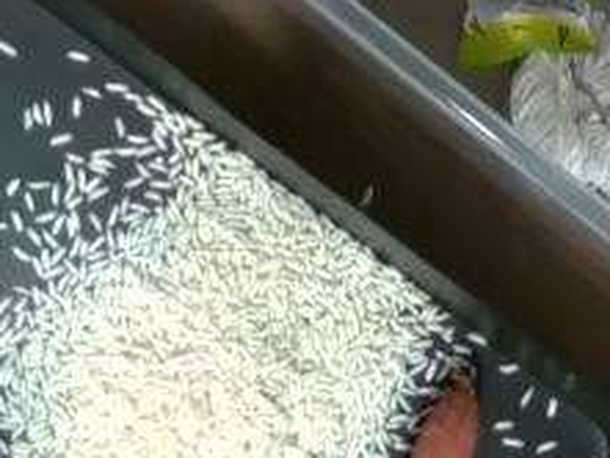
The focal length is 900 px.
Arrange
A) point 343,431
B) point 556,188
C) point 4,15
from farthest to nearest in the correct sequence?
point 343,431 → point 4,15 → point 556,188

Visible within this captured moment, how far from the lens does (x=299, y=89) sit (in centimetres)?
26.8

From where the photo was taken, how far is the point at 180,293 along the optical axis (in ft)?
0.877

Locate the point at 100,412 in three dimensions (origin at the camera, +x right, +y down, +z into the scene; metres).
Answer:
(-0.059, 0.053, 0.270)

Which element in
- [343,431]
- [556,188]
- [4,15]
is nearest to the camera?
[556,188]

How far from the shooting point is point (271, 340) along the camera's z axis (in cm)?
27.1

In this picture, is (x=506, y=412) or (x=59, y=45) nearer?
(x=59, y=45)

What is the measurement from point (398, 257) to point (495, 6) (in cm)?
7.8

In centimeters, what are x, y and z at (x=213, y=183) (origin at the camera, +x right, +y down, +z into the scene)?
(-2.6, -1.4, 26.5)

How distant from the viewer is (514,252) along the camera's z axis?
279 millimetres

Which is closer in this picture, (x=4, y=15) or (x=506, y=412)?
(x=4, y=15)

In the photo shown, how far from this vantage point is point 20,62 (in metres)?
0.257

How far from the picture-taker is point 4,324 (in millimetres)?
265

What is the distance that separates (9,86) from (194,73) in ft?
0.172

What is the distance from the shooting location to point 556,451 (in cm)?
28.4

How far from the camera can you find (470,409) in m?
0.266

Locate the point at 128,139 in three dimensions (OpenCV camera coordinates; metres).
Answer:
(-0.051, -0.026, 0.262)

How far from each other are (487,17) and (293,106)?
6.3 centimetres

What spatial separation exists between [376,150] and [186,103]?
0.192ft

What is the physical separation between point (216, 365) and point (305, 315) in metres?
0.030

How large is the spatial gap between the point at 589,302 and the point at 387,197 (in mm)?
73

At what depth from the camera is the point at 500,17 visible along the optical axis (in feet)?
0.791

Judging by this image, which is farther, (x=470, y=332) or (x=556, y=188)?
(x=470, y=332)
